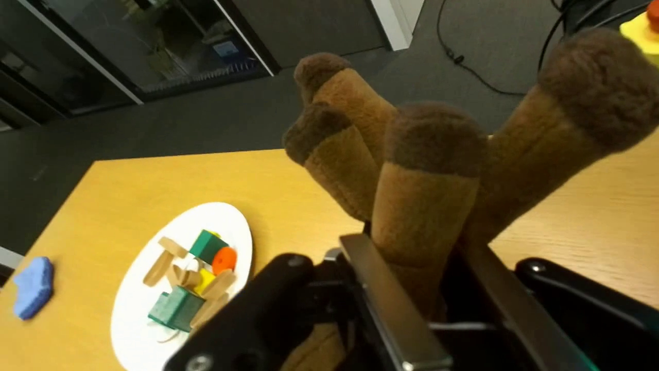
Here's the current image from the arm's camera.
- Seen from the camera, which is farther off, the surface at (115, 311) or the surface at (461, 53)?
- the surface at (461, 53)
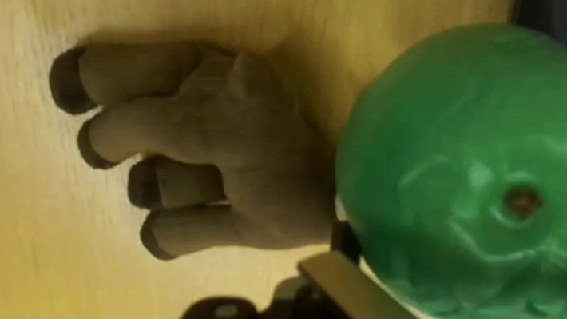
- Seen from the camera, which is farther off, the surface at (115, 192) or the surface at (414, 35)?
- the surface at (115, 192)
